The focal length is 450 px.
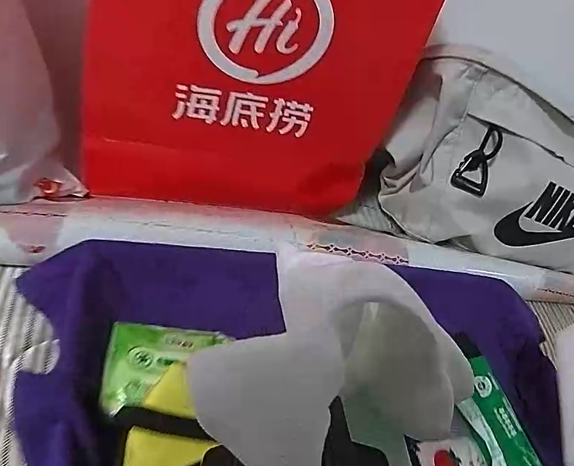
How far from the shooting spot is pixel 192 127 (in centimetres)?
30.6

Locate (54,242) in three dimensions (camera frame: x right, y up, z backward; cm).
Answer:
(-14.2, -0.2, -24.8)

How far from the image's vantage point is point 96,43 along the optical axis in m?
0.252

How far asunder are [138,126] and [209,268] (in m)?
0.118

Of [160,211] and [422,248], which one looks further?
[422,248]

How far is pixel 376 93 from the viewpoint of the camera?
31.0 cm

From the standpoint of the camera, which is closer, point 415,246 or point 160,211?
point 160,211

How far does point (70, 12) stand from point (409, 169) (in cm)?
30.5

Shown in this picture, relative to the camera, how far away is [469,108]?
13.64 inches

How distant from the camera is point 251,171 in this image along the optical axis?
338mm

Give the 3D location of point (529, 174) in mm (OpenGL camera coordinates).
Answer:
(216, 59, -357)

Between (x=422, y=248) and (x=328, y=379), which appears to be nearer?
(x=328, y=379)

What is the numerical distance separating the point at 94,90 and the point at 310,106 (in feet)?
0.492

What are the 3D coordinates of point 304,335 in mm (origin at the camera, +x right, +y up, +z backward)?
(3, -20, -86)

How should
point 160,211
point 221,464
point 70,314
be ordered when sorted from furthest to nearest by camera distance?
1. point 160,211
2. point 70,314
3. point 221,464

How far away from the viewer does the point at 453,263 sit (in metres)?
0.345

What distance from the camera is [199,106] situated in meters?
0.295

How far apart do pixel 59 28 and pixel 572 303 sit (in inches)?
21.72

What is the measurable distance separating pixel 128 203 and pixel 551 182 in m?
0.361

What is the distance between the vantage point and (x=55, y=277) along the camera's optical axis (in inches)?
8.98

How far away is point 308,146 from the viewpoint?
33.2 centimetres

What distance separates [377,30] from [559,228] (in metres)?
0.269

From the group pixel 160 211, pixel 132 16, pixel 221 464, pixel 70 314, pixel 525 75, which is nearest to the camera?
pixel 221 464
